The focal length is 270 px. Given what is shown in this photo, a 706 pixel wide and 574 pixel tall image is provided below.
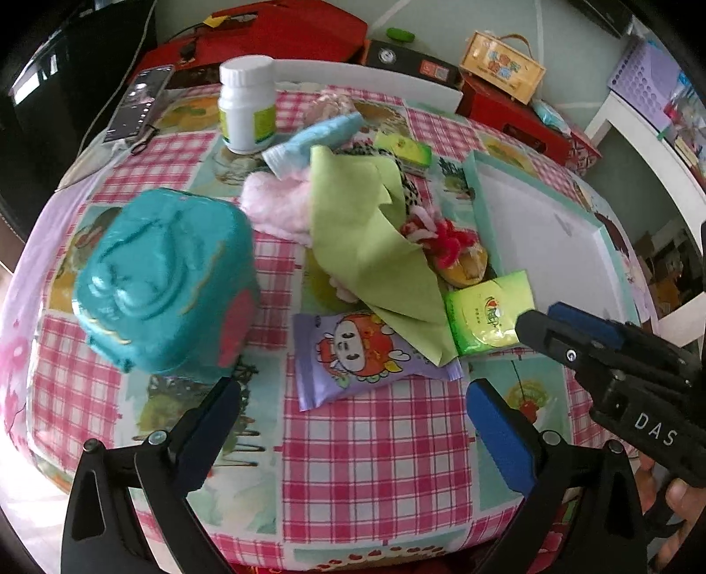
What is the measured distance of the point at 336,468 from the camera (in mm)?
138

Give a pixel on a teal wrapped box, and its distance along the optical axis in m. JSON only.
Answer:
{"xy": [167, 282], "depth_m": 0.082}

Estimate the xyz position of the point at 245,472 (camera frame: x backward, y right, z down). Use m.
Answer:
(-0.128, -0.062, 0.099)

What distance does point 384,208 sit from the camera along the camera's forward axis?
0.501ft

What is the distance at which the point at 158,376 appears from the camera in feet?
0.468

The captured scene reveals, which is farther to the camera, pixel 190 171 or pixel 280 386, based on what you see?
pixel 190 171

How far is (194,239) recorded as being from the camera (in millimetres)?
92

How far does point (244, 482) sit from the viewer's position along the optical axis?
0.408ft

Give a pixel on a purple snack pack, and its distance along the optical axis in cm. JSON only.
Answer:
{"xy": [357, 353], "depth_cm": 15.5}

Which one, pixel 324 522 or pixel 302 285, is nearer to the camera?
pixel 324 522

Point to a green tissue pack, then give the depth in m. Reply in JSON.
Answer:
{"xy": [490, 318], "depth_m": 0.157}

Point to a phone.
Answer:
(136, 102)

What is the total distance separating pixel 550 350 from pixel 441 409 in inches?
3.42

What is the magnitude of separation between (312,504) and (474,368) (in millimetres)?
145

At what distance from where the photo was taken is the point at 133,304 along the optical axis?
76 millimetres

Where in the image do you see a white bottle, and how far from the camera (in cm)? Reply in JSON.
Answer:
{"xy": [247, 105], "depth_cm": 18.3}

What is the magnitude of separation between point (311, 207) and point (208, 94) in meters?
0.352

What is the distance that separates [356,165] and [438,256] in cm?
8.4

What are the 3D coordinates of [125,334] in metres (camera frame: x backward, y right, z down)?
(-0.073, -0.083, 0.011)

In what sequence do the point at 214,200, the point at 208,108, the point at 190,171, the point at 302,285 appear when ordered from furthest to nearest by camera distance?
1. the point at 208,108
2. the point at 190,171
3. the point at 302,285
4. the point at 214,200

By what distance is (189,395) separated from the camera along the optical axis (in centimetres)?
14.3

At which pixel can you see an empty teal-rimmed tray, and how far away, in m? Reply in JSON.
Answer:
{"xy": [480, 189], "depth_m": 0.230}

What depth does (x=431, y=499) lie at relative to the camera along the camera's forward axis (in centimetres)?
13.4
